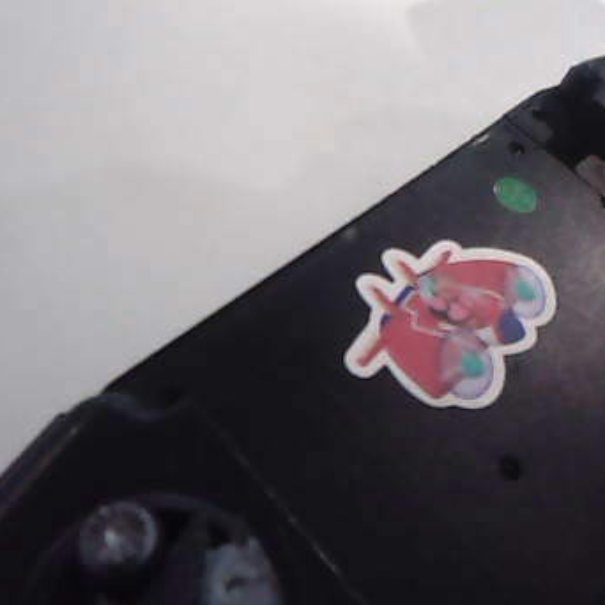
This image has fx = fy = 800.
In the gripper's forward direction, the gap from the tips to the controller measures 5 cm.
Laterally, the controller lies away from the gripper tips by 5 cm to the right.
